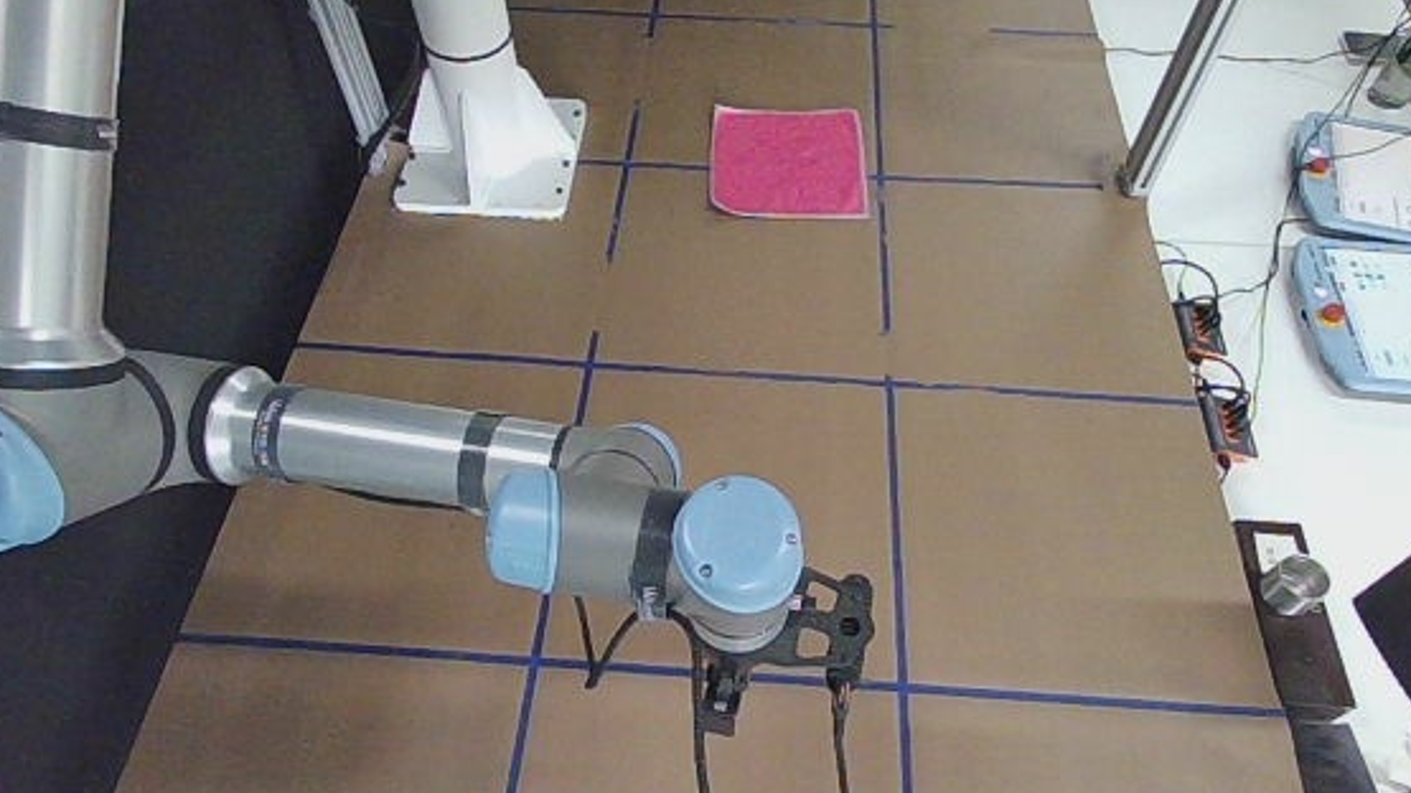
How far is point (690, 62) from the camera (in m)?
1.624
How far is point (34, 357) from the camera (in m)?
0.579
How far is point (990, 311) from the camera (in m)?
1.304
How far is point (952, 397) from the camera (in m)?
1.222
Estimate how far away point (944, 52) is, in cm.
164.5
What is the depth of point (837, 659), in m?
0.663
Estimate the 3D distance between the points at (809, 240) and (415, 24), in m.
0.624
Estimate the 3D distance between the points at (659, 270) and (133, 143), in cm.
65.0
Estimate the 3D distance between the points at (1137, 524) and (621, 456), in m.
0.736
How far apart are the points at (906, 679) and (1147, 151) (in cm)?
86.7
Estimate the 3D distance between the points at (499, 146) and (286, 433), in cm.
79.8
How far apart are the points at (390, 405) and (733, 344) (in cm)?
61.4
